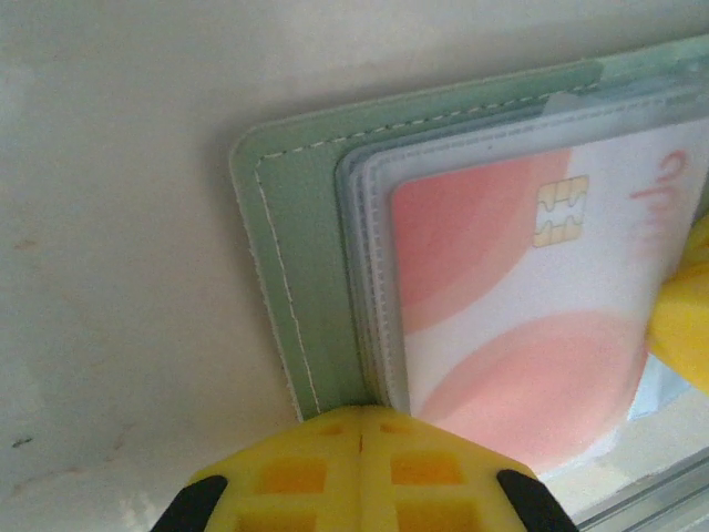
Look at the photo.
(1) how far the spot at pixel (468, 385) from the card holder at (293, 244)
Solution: 46 millimetres
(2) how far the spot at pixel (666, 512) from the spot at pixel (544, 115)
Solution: 237 millimetres
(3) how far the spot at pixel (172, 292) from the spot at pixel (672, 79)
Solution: 87 millimetres
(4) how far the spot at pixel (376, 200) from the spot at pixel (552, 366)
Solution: 58 millimetres
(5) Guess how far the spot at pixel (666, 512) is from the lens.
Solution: 209 millimetres
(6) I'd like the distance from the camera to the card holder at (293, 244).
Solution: 67 millimetres
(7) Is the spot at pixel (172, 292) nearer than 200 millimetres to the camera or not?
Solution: Yes
